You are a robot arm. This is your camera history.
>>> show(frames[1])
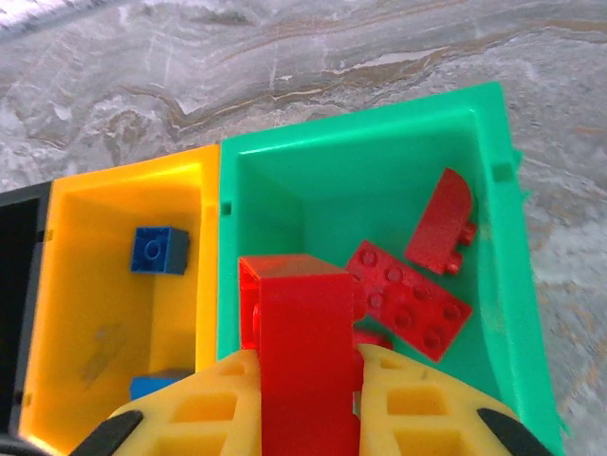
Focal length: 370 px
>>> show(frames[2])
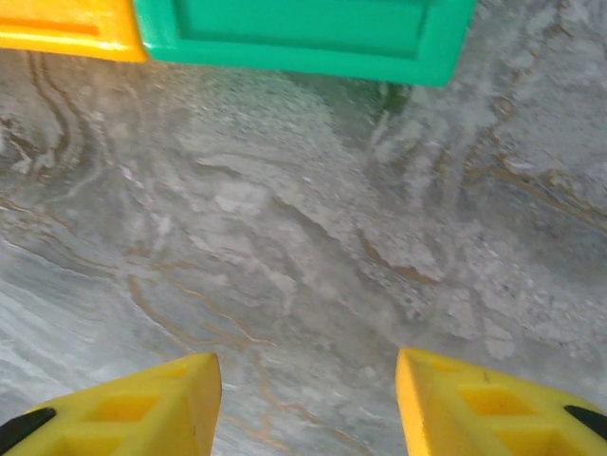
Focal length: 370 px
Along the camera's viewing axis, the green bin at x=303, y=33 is 0.137 m out.
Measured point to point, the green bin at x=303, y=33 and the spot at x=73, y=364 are 0.168 m apart.
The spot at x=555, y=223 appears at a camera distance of 0.156 m.
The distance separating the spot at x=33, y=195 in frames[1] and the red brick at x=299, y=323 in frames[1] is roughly 0.238 m.
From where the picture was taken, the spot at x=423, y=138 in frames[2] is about 0.166 m away.
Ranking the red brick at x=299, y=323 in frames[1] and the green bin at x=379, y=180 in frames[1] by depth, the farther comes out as the green bin.
